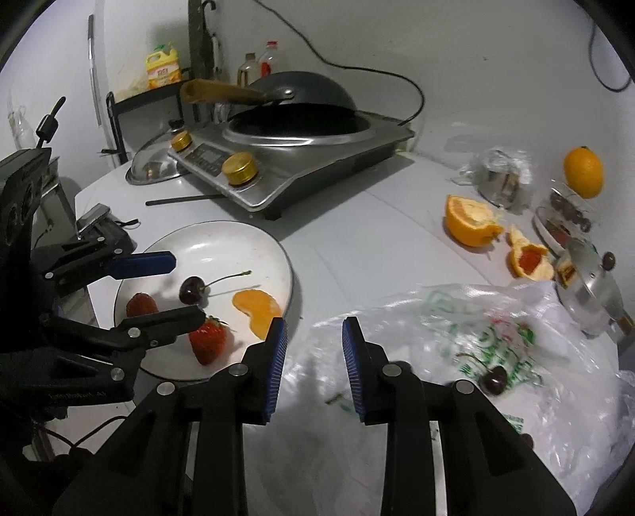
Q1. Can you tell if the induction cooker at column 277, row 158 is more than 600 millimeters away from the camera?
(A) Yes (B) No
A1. B

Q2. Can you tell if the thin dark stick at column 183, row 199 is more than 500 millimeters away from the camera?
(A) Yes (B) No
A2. B

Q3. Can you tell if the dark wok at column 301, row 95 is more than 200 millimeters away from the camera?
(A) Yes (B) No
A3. A

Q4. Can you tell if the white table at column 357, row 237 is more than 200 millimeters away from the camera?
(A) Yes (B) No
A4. A

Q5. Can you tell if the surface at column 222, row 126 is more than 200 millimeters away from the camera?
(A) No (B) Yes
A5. B

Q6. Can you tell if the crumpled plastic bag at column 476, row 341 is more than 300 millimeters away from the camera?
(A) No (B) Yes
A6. A

